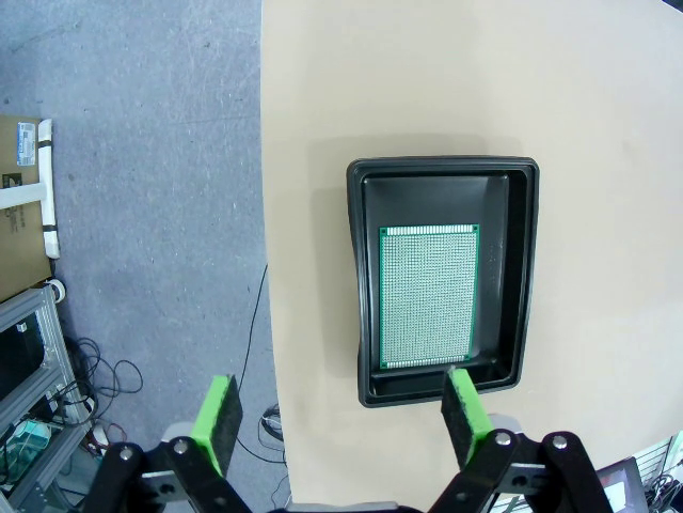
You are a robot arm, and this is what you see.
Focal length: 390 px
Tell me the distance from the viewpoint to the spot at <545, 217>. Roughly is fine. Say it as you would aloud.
Twelve inches.
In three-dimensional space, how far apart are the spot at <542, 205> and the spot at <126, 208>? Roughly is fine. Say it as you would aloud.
Forty-eight inches.
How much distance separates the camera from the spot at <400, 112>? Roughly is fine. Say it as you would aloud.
Ten inches.
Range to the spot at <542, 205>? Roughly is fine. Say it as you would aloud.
Eleven inches.
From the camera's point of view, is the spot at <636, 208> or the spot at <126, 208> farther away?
The spot at <126, 208>.
